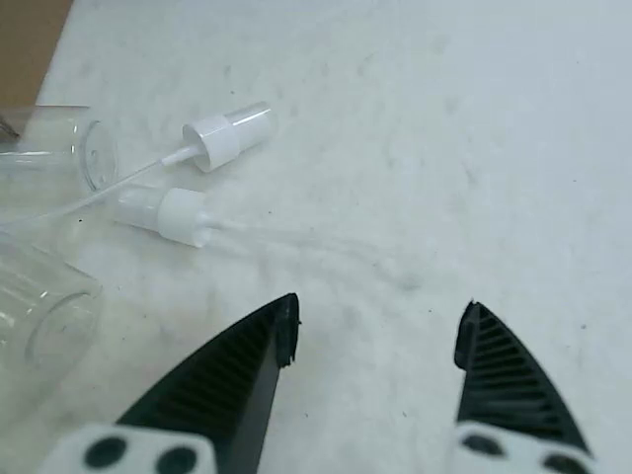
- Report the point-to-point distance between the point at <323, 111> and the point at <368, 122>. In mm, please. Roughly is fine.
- about 26 millimetres
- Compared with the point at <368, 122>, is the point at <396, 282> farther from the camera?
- no
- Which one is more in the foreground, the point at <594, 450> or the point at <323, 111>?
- the point at <594, 450>
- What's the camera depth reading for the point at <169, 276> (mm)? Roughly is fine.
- about 191 millimetres
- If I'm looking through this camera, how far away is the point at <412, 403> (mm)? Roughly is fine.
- about 170 millimetres
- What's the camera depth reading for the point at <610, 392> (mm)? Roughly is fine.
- about 175 millimetres
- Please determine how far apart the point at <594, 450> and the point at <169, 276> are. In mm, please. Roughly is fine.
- about 179 millimetres
